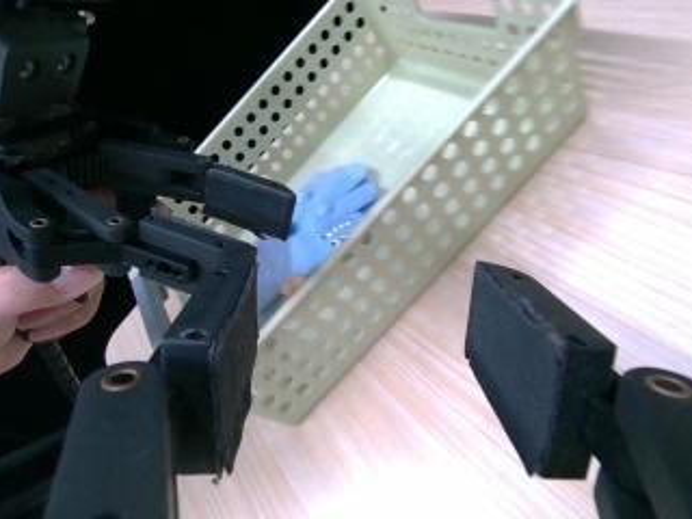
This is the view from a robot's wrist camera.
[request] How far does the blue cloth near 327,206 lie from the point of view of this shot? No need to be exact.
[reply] About 350 mm.
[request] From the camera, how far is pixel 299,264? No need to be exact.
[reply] 332 mm or so.
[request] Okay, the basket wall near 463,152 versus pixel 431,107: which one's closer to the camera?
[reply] The basket wall near 463,152 is closer to the camera.
